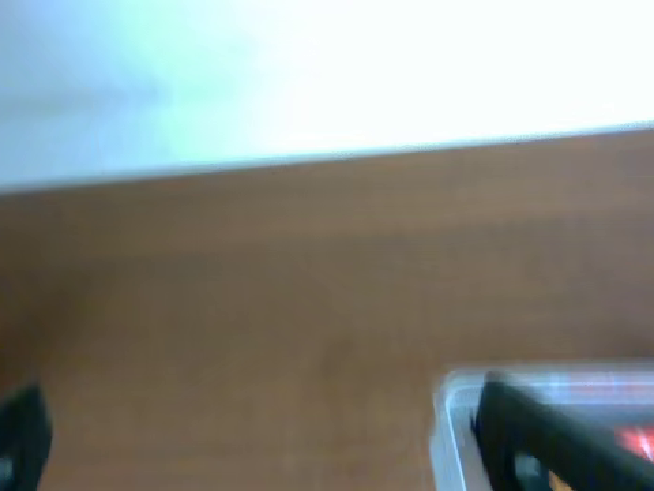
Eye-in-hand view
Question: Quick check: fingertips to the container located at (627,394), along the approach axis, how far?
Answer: 183 millimeters from the fingertips.

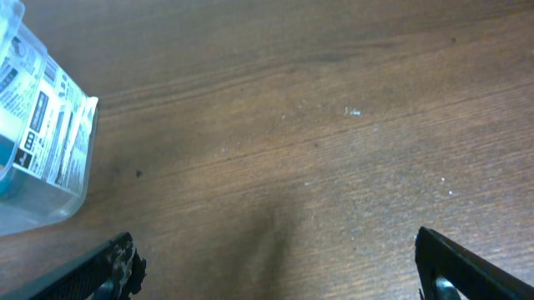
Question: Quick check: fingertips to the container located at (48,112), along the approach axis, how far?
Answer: 100 millimeters from the fingertips.

